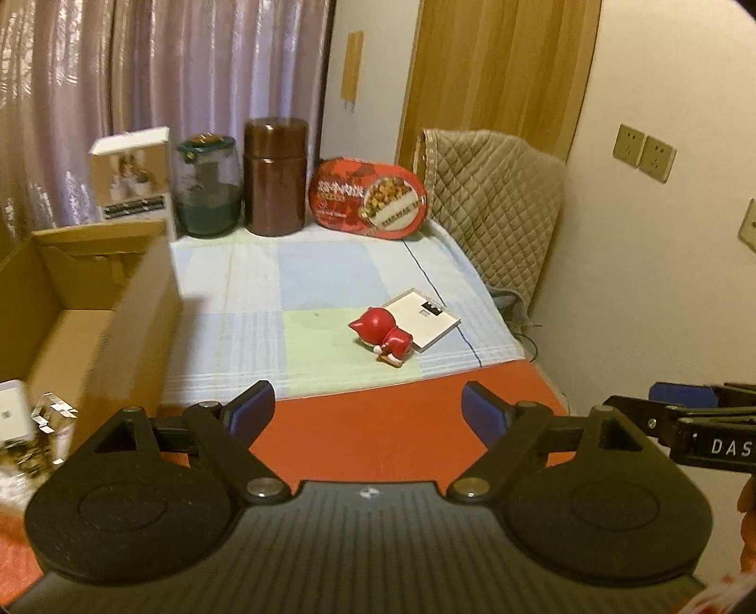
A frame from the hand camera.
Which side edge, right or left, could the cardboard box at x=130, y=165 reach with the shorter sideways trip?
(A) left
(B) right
(A) left

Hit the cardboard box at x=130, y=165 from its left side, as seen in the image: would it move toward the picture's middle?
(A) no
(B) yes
(B) yes

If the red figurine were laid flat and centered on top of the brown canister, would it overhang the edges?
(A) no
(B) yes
(A) no

